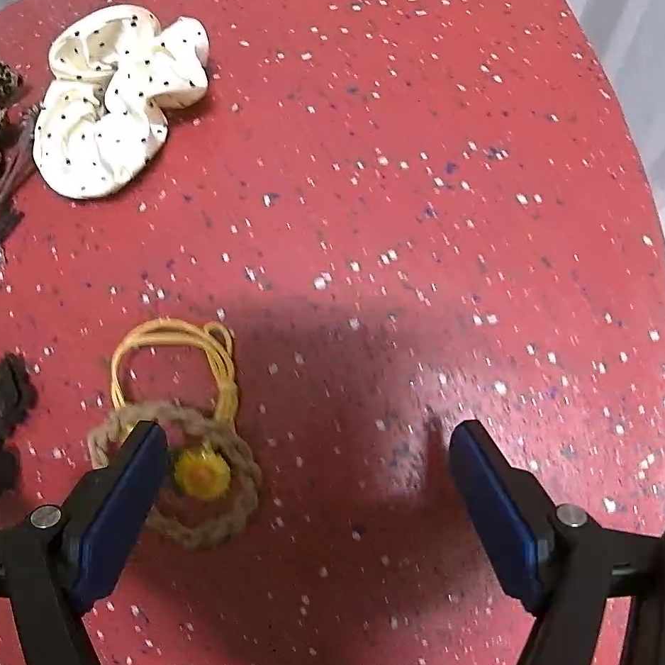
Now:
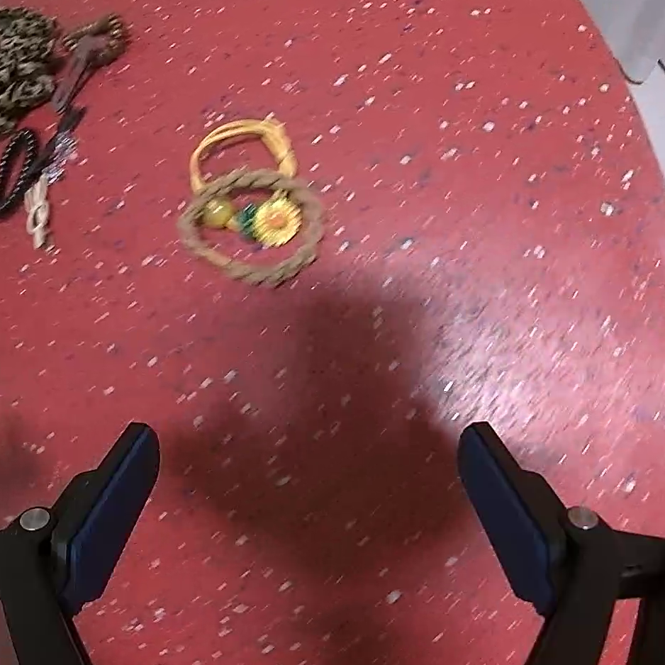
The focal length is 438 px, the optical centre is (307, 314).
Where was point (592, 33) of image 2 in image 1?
[657, 251]
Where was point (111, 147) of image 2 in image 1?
[37, 284]
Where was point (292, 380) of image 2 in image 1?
[199, 637]
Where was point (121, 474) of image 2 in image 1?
on the gripper
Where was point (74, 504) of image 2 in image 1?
on the gripper
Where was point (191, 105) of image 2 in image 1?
[131, 263]
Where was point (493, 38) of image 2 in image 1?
[537, 249]
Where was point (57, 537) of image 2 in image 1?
on the gripper
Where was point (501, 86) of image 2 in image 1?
[531, 329]
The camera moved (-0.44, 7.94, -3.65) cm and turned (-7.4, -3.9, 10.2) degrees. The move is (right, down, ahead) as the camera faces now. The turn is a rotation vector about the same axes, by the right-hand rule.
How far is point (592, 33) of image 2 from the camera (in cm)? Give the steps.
Match in image 1: (657, 251)
Lens distortion: too large to triangulate
Depth ≈ 15.8 cm
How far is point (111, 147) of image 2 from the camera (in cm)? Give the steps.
Match in image 1: (37, 284)
Lens distortion: too large to triangulate
Depth ≈ 21.7 cm
